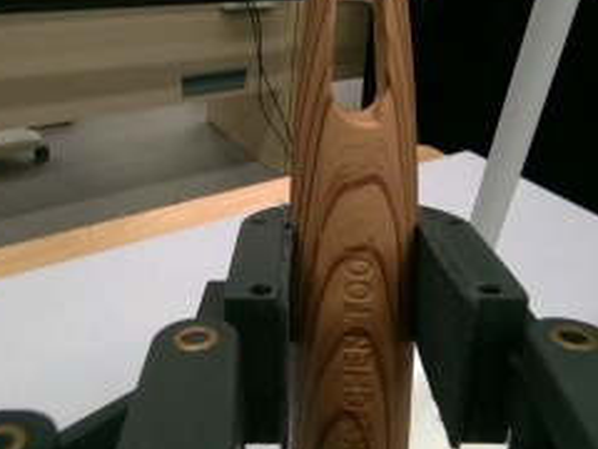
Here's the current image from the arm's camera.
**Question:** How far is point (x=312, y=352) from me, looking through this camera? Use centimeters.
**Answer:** 10 centimeters from the camera.

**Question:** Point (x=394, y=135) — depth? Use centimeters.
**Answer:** Roughly 9 centimeters.

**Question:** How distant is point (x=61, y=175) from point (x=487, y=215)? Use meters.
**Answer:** I'd say 1.76 meters.

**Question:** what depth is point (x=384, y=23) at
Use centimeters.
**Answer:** I'd say 9 centimeters.

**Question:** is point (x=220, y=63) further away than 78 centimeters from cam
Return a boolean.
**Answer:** true

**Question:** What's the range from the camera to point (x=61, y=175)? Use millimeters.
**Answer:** Approximately 1810 millimeters.

